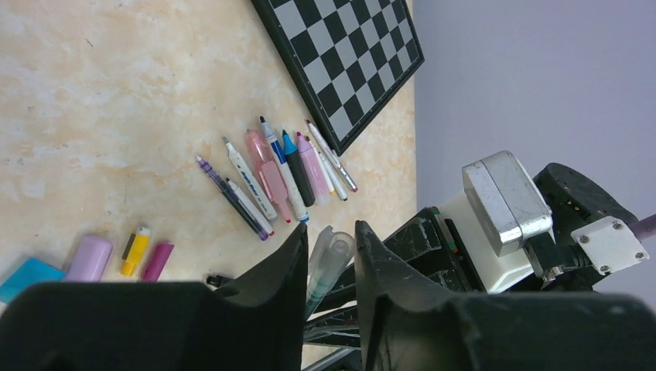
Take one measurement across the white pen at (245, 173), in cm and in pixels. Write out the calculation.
True span ≈ 10.8 cm
Opposite edges: (223, 137), (274, 219)
Span in the image = √((274 − 223)² + (219 − 137)²) = 97 px
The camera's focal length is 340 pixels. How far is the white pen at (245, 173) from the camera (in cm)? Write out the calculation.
Depth = focal length × true span / span in the image = 340 × 10.8 / 97 = 37.9 cm
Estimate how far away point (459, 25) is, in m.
0.646
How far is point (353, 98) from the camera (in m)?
0.478
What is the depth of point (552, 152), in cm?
54.9
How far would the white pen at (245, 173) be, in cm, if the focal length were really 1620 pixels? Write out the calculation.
Depth = focal length × true span / span in the image = 1620 × 10.8 / 97 = 180.4 cm
